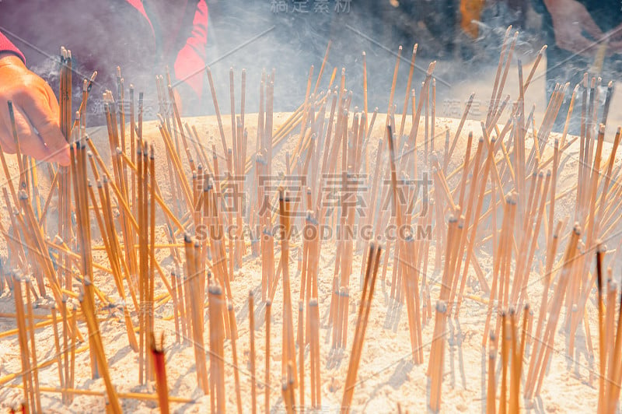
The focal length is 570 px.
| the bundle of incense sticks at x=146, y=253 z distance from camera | 58.2 cm |
